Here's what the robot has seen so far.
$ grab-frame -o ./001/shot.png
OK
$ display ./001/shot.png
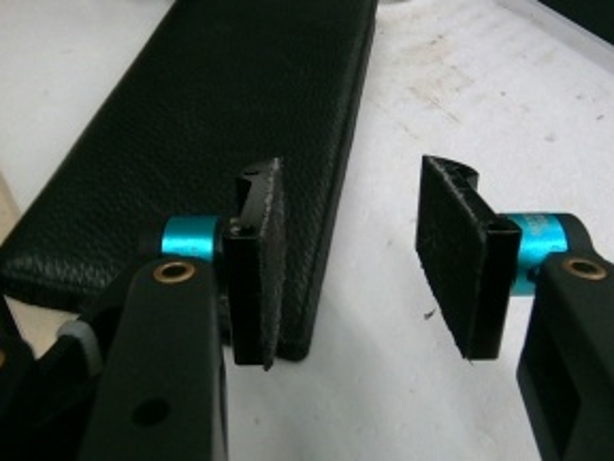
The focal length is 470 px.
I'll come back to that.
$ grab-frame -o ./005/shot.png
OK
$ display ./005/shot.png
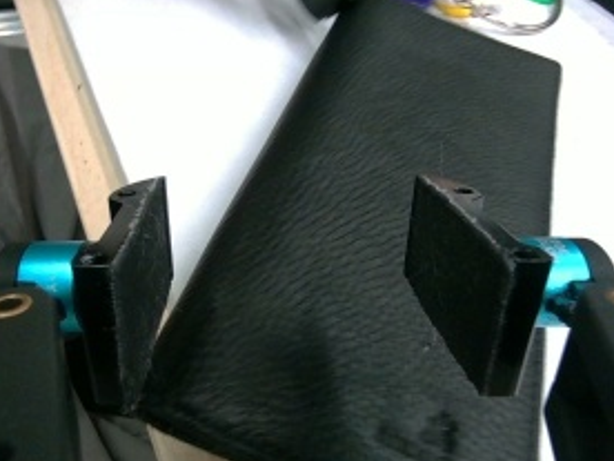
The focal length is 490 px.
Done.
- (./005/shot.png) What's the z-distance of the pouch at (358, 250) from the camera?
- Roughly 152 millimeters from the viewpoint.
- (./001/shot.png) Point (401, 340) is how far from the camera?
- About 141 millimeters from the camera.
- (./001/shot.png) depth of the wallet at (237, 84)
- Estimated at 184 millimeters.
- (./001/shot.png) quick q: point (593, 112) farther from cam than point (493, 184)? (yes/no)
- Yes.
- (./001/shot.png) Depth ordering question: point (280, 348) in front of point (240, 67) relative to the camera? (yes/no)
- Yes.
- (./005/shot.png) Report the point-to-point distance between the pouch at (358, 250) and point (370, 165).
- I get 35 millimeters.
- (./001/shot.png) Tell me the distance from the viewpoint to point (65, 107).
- I'd estimate 191 millimeters.
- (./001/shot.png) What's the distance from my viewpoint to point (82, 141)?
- Close to 165 millimeters.
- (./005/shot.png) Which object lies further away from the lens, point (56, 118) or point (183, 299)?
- point (56, 118)
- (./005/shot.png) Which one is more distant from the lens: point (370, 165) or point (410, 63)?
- Point (410, 63), it's more distant.
